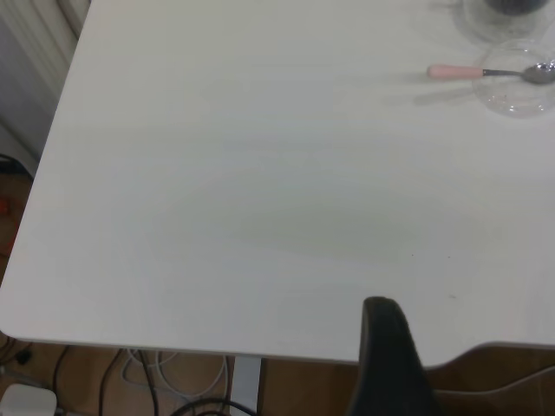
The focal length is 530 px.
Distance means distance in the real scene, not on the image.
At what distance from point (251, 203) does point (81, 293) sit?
0.584ft

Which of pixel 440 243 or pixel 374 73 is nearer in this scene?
pixel 440 243

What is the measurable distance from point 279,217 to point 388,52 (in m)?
0.226

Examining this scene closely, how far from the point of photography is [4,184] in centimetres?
145.4

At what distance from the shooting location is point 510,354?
53.78 inches

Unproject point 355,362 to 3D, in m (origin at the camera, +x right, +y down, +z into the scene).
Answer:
(0.013, 0.026, 0.095)

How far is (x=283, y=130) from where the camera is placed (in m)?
0.552

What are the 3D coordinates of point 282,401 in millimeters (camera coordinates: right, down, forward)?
(-3, 495, 1408)

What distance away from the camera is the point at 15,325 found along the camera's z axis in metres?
0.488

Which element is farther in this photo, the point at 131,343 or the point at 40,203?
the point at 40,203

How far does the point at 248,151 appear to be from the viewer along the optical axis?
54.5 cm

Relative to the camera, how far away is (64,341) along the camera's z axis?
480 millimetres

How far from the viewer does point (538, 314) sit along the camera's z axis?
455 mm

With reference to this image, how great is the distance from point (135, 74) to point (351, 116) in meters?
0.247

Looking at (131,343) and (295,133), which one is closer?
(131,343)

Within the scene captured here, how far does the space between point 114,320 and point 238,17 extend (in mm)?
367

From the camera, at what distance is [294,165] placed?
1.750 feet

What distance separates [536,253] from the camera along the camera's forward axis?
477mm

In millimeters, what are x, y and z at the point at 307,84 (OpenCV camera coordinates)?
(26, -140, 573)

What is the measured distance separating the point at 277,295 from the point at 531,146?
0.285 metres

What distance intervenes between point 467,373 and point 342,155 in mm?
1028
